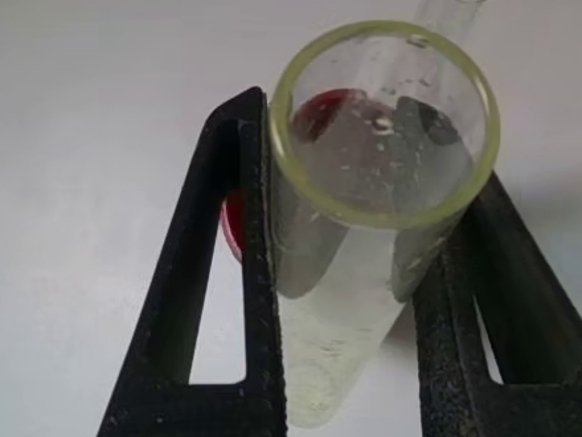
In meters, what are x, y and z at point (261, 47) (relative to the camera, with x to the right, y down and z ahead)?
(-0.016, -0.090, 0.440)

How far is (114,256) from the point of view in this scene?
1.407 feet

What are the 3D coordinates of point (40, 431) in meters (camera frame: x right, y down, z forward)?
(-0.122, 0.102, 0.416)

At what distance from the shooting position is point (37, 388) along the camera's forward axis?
422 mm

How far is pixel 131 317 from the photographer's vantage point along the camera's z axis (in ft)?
1.377

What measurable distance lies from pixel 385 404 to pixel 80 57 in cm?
24.6

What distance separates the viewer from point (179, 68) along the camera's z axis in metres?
0.447

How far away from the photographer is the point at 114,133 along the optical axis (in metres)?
0.446

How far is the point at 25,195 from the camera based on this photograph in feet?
1.476

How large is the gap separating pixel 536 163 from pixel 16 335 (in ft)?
0.875

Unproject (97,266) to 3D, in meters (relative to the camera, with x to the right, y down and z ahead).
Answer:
(-0.098, 0.024, 0.430)

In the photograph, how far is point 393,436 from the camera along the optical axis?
0.378 m

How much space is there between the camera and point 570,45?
0.402 metres

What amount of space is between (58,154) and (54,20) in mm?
82

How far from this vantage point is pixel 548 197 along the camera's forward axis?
0.387 meters

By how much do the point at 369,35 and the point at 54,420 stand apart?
35.9 cm
